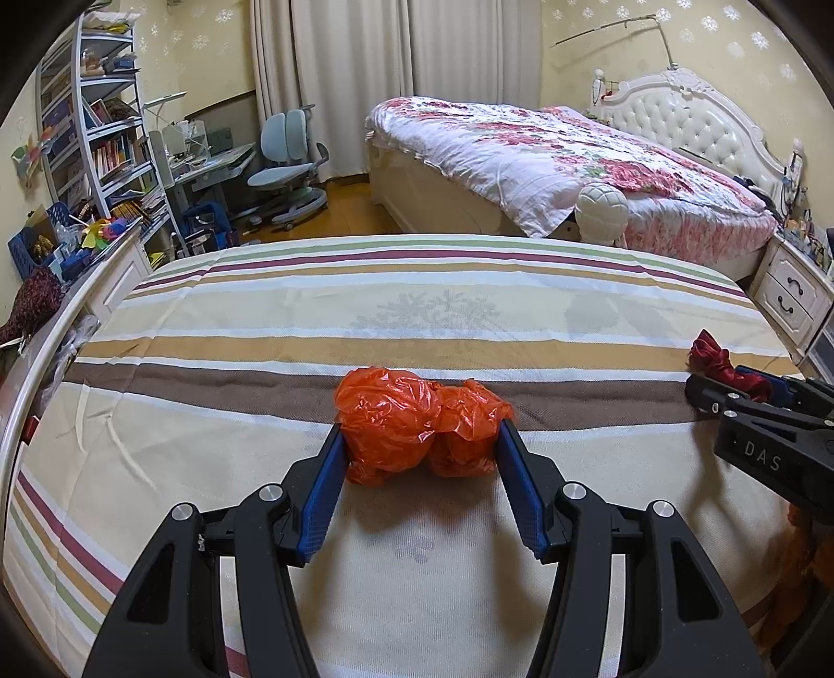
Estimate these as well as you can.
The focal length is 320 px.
1. Which is closer to the camera if you compare the floral cover at 531,163 and the orange plastic bag at 389,410?
The orange plastic bag.
2. Test: the orange plastic bag at 389,410 width greater than 1 cm? (yes/no)
Yes.
3. What's the spatial distance between the floral cover at 531,163 and the orange plastic bag at 389,410?
59 cm.
